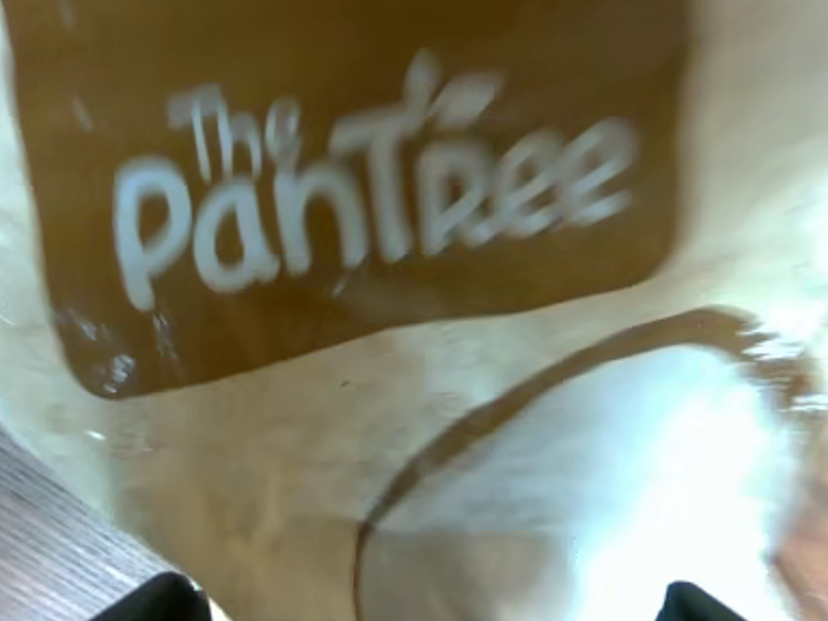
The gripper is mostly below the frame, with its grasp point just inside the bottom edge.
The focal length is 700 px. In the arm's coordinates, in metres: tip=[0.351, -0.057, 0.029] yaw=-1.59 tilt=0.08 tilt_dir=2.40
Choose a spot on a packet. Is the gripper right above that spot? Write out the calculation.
Packet: at (417, 272)
Going straight down, the gripper lands at: (431, 465)
Gap right in the image ≈ -0.004 m
Gap up in the image ≈ 0.036 m
Image right, in the arm's axes = (cos(yaw), sin(yaw)) = (cos(-1.59), sin(-1.59)) = (-0.019, -1.000)
Image up, in the arm's axes = (-sin(yaw), cos(yaw)) = (1.000, -0.019)
Move = gap right × image right + gap up × image up = -0.004 × (-0.019, -1.000) + 0.036 × (1.000, -0.019) = (0.036, 0.003) m
New position = tip + move = (0.351, -0.057) + (0.036, 0.003) = (0.387, -0.054) m
Distance to move = √(0.036² + 0.003²) = 0.036 m
Lined up (within 0.02 m)? 0.036 ≥ 0.02, so no
